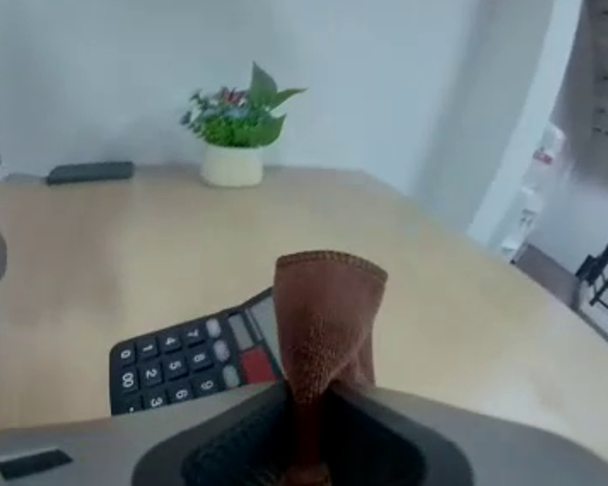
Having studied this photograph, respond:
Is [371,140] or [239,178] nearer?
[239,178]

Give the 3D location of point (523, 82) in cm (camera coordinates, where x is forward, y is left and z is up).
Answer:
(72.9, -86.1, 64.1)

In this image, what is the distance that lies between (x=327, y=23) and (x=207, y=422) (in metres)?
0.753

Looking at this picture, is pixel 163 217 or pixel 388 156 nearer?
pixel 163 217

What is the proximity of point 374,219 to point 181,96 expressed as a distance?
477 mm

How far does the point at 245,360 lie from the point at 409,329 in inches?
7.54

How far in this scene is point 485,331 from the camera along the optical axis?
0.289 meters

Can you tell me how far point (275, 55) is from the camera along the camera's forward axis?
1.681 feet

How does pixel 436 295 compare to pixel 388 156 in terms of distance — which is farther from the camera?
pixel 388 156

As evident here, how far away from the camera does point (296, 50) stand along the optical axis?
20.78 inches

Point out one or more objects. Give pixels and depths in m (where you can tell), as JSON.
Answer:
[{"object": "brown cloth", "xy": [320, 333]}, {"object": "dark flat bar", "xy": [89, 171], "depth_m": 0.394}, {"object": "black calculator", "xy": [198, 357], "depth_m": 0.161}, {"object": "small potted plant", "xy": [241, 133], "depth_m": 0.434}]

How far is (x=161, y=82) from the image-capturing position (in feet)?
1.406

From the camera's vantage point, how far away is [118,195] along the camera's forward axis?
1.217ft

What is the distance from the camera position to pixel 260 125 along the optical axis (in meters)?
0.441

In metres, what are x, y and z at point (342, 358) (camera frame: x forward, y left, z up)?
(0.089, -0.014, -0.043)

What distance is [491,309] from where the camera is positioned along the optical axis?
335 mm

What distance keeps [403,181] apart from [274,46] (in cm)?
74.4

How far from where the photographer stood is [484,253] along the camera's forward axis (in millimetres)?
510
